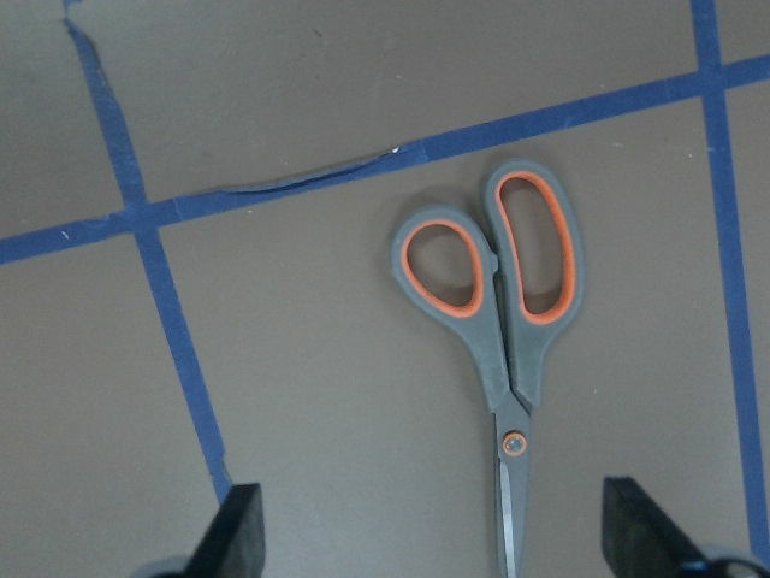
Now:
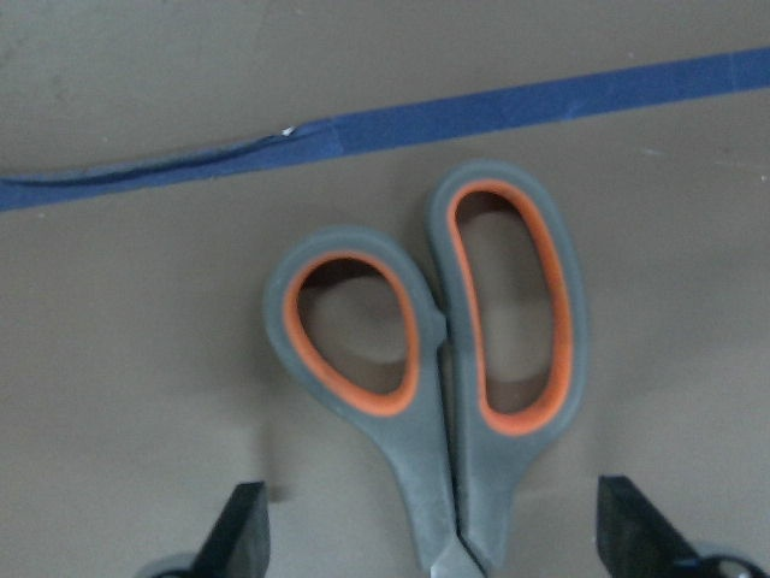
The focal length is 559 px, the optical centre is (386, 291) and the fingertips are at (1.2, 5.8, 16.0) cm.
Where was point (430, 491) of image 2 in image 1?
[493, 362]
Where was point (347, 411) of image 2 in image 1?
[440, 316]
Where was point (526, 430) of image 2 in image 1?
[550, 321]
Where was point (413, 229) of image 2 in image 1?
[474, 204]
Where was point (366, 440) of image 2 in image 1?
[451, 333]
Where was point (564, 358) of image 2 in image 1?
[570, 276]
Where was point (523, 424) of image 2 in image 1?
[548, 318]
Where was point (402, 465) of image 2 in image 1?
[475, 347]
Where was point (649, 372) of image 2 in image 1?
[623, 281]
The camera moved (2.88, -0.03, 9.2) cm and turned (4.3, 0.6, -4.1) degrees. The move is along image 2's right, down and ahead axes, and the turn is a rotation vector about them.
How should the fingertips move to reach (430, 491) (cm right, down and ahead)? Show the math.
Same point in image 1: (493, 362)
Lens distortion: small
Corrected for the turn = (493, 362) rotated by (-4.3, -0.6, 4.1) degrees = (481, 412)
Parallax in y = 412 − 491 = -79 px
Pixels from centre = 412 − 291 = 121 px
Depth = (focal length × move down − pixels from centre × move ahead) / parallax = (559 × (-0.03) − 121 × 9.2) / (-79) = (-16.77 − 1113.2) / (-79) = -1129.97 / (-79) = 14.3 cm
Right of the camera = (x − centre x) × depth / focal length = (430 − 386) × 14.3 / 559 = 1.1 cm
Down from the camera = (y − centre y) × depth / focal length = (491 − 291) × 14.3 / 559 = 5.1 cm
Offset = (right, down, depth) − fingertips = (1.1, 5.1, 14.3) − (1.2, 5.8, 16.0) = (-0.1, -0.7, -1.7) cm
Between the fingers? yes
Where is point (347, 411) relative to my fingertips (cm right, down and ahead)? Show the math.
Same point in image 1: (440, 316)
Lens distortion: small
Corrected for the turn = (440, 316) rotated by (-4.3, -0.6, 4.1) degrees = (431, 362)
Parallax in x = 431 − 347 = 84 px
Pixels from centre = 431 − 386 = 45 px
Depth = (focal length × move right − pixels from centre × move ahead) / parallax = (559 × 2.88 − 45 × 9.2) / 84 = (1609.92 − 414) / 84 = 1195.92 / 84 = 14.2 cm
Right of the camera = (x − centre x) × depth / focal length = (347 − 386) × 14.2 / 559 = -1.0 cm
Down from the camera = (y − centre y) × depth / focal length = (411 − 291) × 14.2 / 559 = 3.0 cm
Offset = (right, down, depth) − fingertips = (-1.0, 3.0, 14.2) − (1.2, 5.8, 16.0) = (-2.2, -2.8, -1.8) cm
Between the fingers? no
